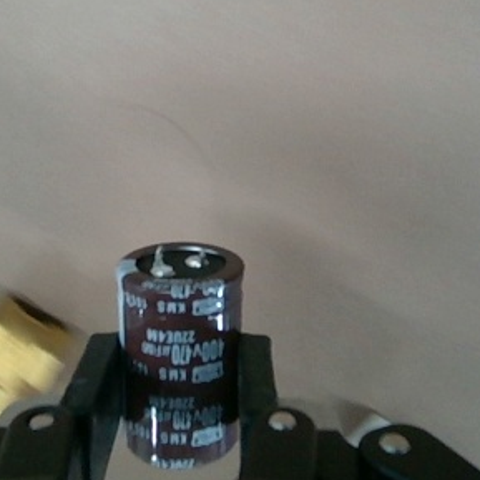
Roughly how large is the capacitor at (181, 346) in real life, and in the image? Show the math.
Actual size ≈ 5.2 cm
Endpoints: (181, 243), (181, 467)
Size in pixels = 467 − 243 = 224 px
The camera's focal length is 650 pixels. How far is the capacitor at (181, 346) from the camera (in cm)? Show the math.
Depth = focal length × actual size / size in pixels = 650 × 5.2 / 224 = 15.1 cm
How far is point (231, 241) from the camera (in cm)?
25.3
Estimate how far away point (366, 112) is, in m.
0.24
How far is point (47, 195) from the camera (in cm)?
25.5
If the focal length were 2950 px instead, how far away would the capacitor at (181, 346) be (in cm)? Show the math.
Depth = focal length × actual size / size in pixels = 2950 × 5.2 / 224 = 68.5 cm
